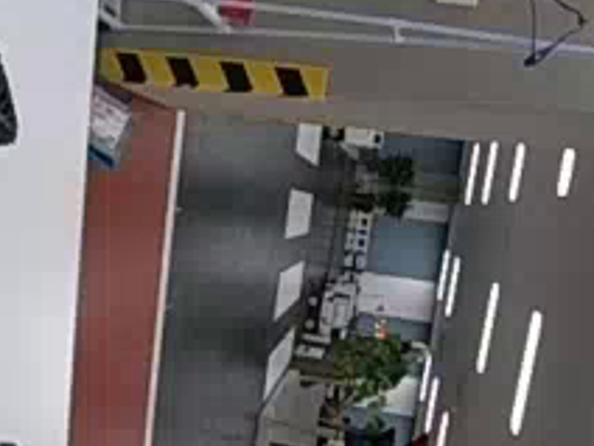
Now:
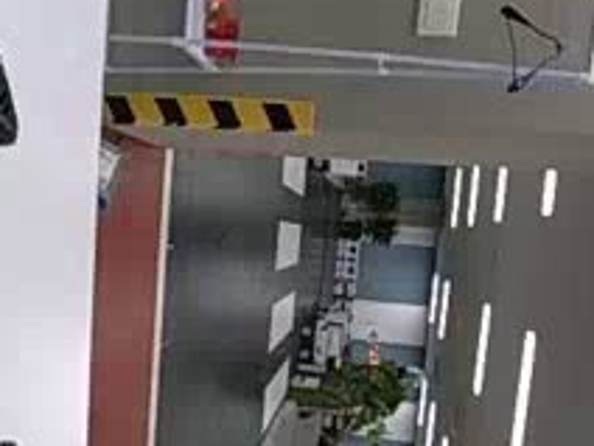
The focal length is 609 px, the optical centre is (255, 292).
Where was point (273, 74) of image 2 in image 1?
[287, 37]
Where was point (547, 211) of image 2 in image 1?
[563, 192]
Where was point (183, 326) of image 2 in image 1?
[188, 290]
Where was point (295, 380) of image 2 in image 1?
[299, 349]
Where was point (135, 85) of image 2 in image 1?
[147, 43]
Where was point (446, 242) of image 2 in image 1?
[459, 219]
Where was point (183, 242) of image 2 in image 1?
[192, 206]
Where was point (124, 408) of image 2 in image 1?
[126, 368]
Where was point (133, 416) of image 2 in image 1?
[134, 376]
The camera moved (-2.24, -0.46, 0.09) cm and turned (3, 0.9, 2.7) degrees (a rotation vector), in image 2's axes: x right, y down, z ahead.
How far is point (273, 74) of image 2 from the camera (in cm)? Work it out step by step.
Match in image 1: (287, 37)
Lens distortion: small
With the camera's turn undone = (287, 37) rotated by (-3, -0.9, -2.7) degrees = (266, 73)
Shift in x = 266 − 273 = -7 px, too small to triangulate
Depth by eye ≈ 198.1 cm
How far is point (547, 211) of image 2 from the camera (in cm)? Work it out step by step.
Match in image 1: (563, 192)
Lens distortion: small
With the camera's turn undone = (563, 192) rotated by (-3, -0.9, -2.7) degrees = (545, 211)
Shift in x = 545 − 547 = -2 px, too small to triangulate
Depth by eye ≈ 594.8 cm
